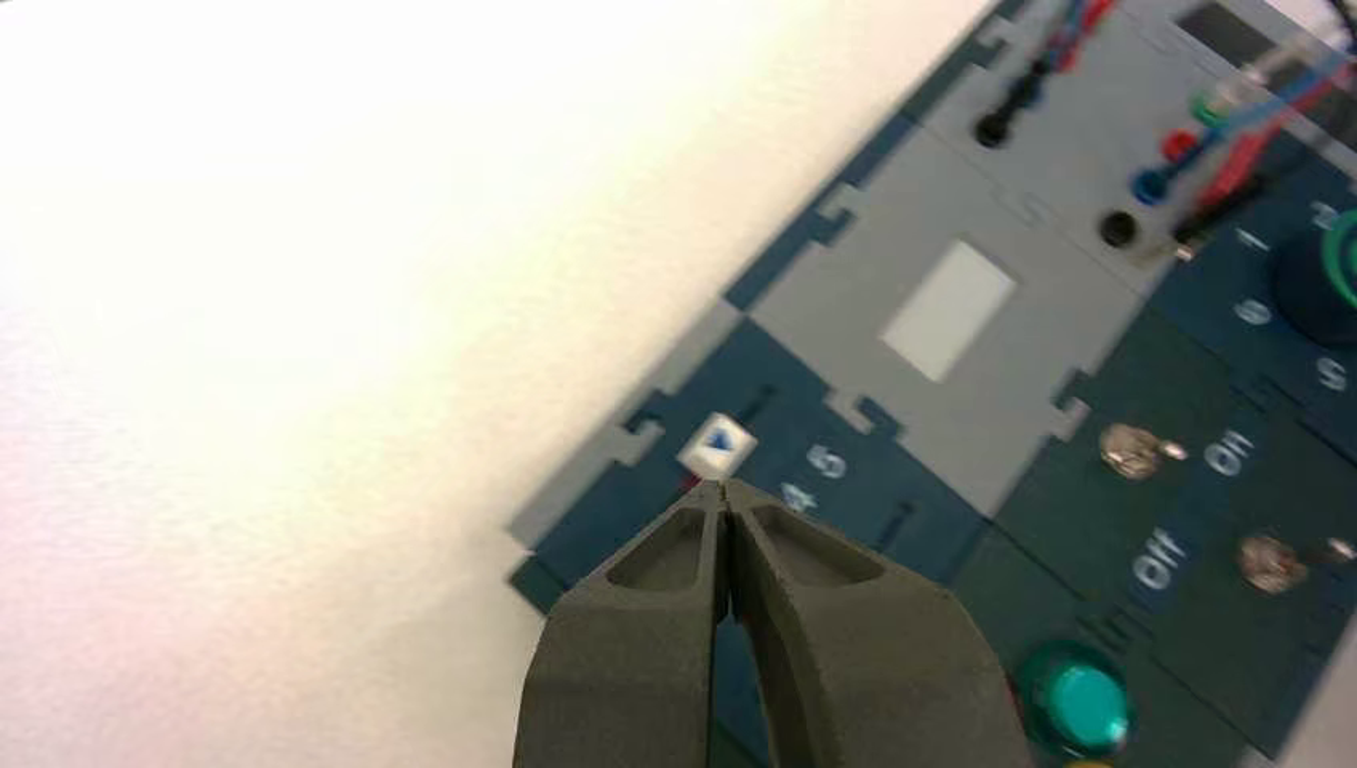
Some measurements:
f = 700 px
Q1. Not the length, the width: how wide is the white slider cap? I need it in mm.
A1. 16 millimetres

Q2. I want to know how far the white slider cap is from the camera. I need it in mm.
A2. 202 millimetres

